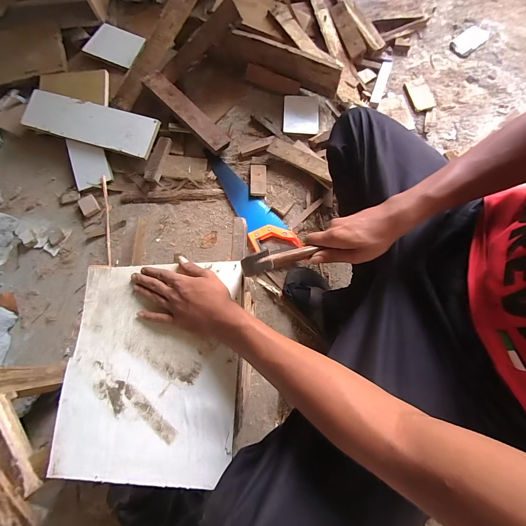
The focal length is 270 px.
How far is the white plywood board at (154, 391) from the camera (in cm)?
41.4
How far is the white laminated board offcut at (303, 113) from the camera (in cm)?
81.7
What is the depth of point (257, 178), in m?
0.77
